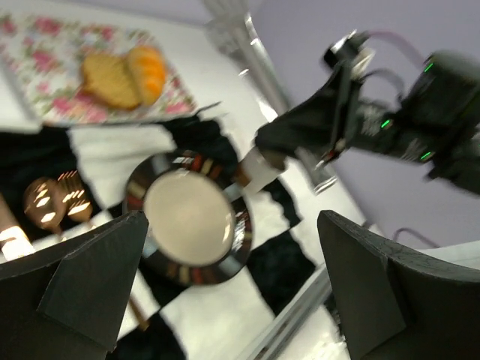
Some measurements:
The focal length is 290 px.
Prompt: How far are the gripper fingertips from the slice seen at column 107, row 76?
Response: approx. 0.439 meters

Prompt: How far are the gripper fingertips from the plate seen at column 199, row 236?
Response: approx. 0.311 meters

